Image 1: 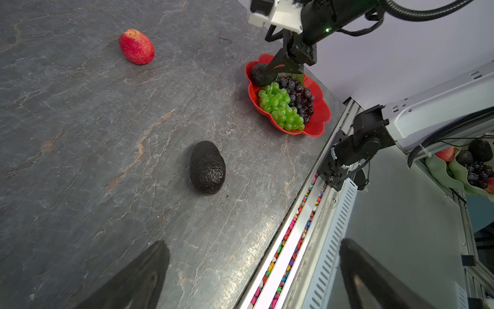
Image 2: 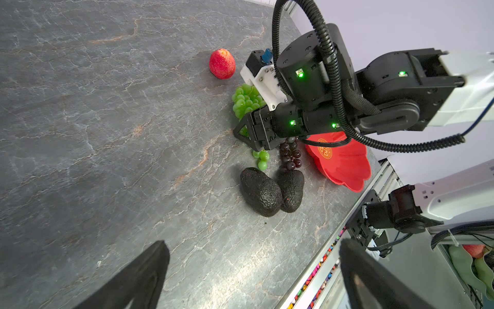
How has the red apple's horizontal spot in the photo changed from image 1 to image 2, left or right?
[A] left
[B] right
B
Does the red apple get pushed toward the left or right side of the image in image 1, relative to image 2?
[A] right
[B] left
B
